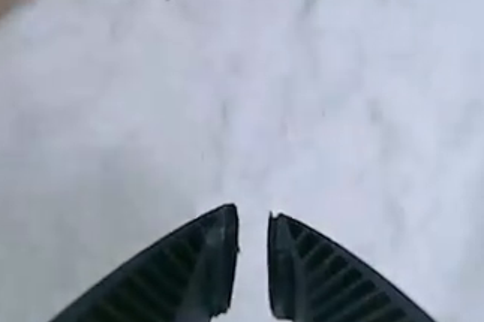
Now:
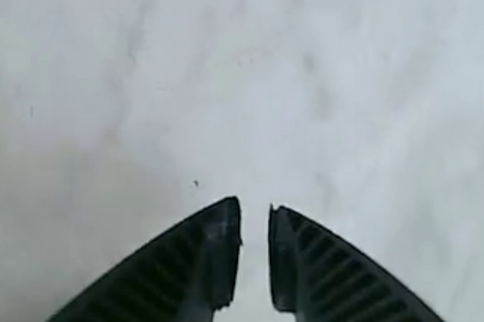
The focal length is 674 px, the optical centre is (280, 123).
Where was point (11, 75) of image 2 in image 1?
[135, 139]
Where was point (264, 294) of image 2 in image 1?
hidden
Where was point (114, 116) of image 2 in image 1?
[218, 166]
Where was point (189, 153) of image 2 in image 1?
[280, 193]
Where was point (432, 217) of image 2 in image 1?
out of view
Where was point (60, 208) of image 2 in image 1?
hidden
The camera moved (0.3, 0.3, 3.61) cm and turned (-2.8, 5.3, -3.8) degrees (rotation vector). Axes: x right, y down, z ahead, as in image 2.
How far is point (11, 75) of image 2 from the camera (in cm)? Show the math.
In image 1: (135, 139)
Lens distortion: small
Corrected for the turn = (135, 139) rotated by (2.8, -5.3, 3.8) degrees = (69, 94)
Disparity in x = 69 - 11 = 58 px
Pixels from centre = 69 - 280 = -211 px
Depth = (focal length × move right - pixels from centre × move ahead) / disparity = (674 × 0.3 - (-211) × 3.61) / 58 = (202.2 - (-761.71)) / 58 = 963.91 / 58 = 16.6 cm
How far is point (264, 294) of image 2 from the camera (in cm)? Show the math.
In image 1: hidden, so can't triangulate
Depth ≈ 17.4 cm
